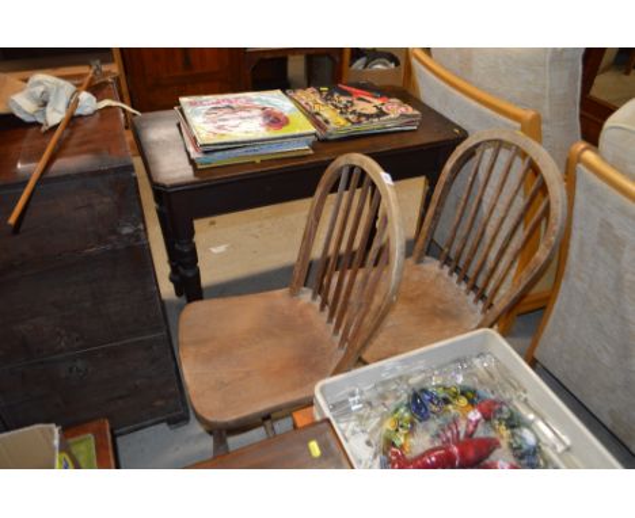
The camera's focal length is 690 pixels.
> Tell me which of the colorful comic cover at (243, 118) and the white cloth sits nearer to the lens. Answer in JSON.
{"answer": "white cloth"}
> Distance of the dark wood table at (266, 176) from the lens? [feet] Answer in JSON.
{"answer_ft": 6.8}
